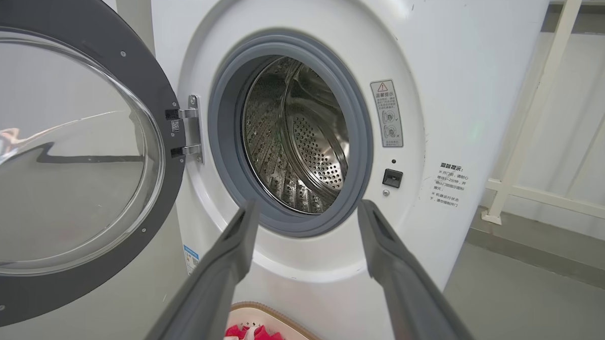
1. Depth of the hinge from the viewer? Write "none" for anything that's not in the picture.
About 0.534 metres.
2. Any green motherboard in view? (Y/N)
N.
